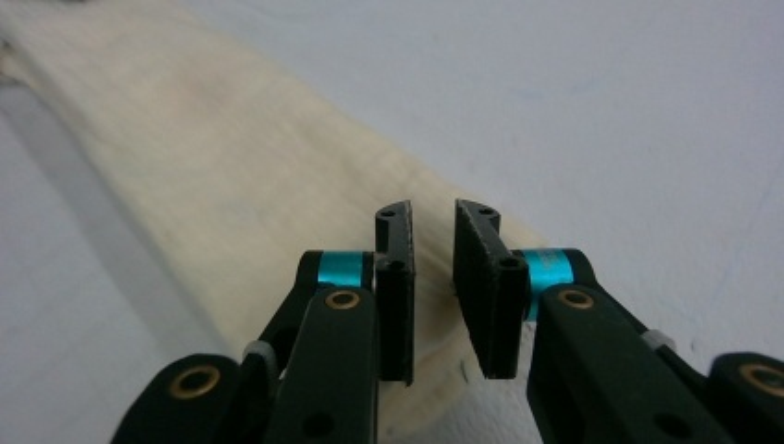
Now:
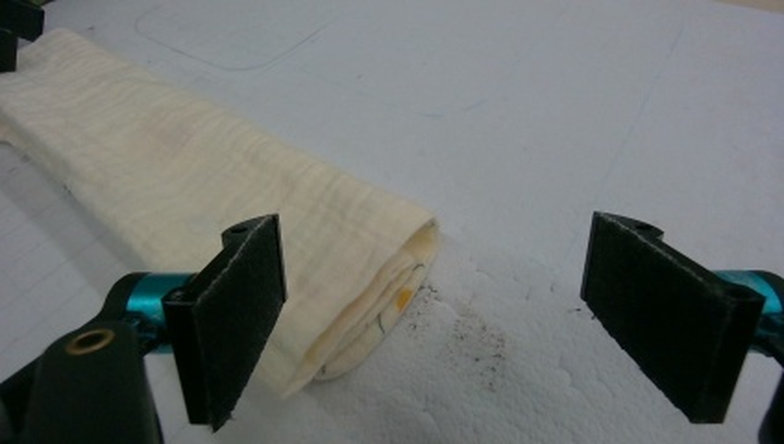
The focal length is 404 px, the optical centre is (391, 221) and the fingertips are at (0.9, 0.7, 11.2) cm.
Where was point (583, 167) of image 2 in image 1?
[730, 181]
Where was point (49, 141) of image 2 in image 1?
[64, 84]
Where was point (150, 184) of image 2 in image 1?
[182, 153]
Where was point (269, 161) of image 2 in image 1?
[327, 139]
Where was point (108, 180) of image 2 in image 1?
[129, 142]
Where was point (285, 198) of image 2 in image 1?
[345, 193]
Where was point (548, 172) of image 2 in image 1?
[681, 184]
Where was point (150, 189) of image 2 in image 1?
[182, 160]
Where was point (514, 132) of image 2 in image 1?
[634, 125]
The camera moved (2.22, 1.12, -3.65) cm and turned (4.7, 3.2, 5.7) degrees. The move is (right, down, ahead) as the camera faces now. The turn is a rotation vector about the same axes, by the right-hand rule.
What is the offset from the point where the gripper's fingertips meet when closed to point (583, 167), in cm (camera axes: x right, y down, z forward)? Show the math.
Match in image 1: (730, 181)
Lens distortion: small
Without the rotation = (730, 181) rotated by (-4.7, -3.2, -5.7) degrees = (687, 185)
Parallax in x = 687 − 583 = 104 px
Pixels from centre = 687 − 391 = 296 px
Depth = (focal length × move right − pixels from centre × move ahead) / parallax = (404 × 2.22 − 296 × (-3.65)) / 104 = (896.88 − (-1080.4)) / 104 = 1977.28 / 104 = 19.0 cm
Right of the camera = (x − centre x) × depth / focal length = (583 − 391) × 19.0 / 404 = 9.0 cm
Down from the camera = (y − centre y) × depth / focal length = (167 − 221) × 19.0 / 404 = -2.5 cm
Offset = (right, down, depth) − fingertips = (9.0, -2.5, 19.0) − (0.9, 0.7, 11.2) = (8.1, -3.2, 7.8) cm
Would closing now pinch that exact spot? no
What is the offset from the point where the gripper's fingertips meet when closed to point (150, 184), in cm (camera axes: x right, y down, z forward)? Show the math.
Match in image 1: (182, 153)
Lens distortion: small
Without the rotation = (182, 153) rotated by (-4.7, -3.2, -5.7) degrees = (150, 208)
Parallax in y = 208 − 184 = 24 px
Pixels from centre = 208 − 221 = -13 px
Depth = (focal length × move down − pixels from centre × move ahead) / parallax = (404 × 1.12 − (-13) × (-3.65)) / 24 = (452.48 − 47.45) / 24 = 405.03 / 24 = 16.9 cm
Right of the camera = (x − centre x) × depth / focal length = (150 − 391) × 16.9 / 404 = -10.1 cm
Down from the camera = (y − centre y) × depth / focal length = (184 − 221) × 16.9 / 404 = -1.5 cm
Offset = (right, down, depth) − fingertips = (-10.1, -1.5, 16.9) − (0.9, 0.7, 11.2) = (-11.0, -2.2, 5.7) cm
Would closing now pinch that exact spot? no
